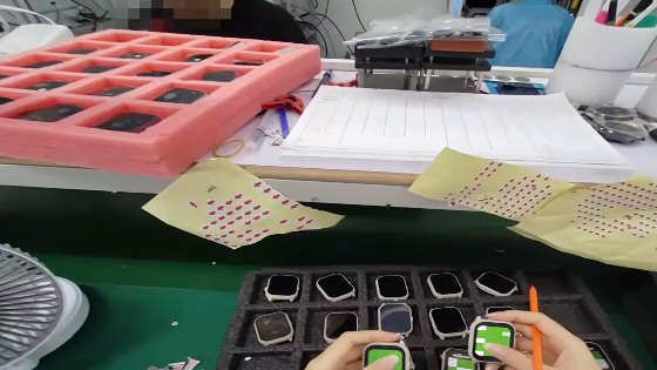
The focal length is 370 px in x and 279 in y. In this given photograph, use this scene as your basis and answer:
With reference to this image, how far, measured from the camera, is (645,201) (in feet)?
0.939

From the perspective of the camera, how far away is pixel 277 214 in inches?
14.82

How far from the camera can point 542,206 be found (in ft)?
1.010

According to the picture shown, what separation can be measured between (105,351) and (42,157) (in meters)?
0.281

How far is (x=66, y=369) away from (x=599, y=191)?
578mm

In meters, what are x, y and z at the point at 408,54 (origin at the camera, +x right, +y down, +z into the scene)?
(0.097, -0.195, 0.480)

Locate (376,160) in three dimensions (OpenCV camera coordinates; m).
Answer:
(0.041, -0.026, 0.329)

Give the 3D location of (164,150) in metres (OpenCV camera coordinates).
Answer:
(-0.118, -0.029, 0.311)

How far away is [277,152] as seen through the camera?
1.126ft

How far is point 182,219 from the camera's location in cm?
40.5

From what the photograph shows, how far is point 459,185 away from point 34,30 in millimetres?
700

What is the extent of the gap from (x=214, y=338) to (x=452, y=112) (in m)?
0.433

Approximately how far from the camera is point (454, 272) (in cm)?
45.9

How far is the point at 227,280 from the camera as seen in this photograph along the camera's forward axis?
1.716 feet

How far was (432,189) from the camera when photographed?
1.026 feet

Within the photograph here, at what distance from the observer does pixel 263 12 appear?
44.08 inches

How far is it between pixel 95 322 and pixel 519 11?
93.75 inches

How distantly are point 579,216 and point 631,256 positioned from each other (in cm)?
9.5
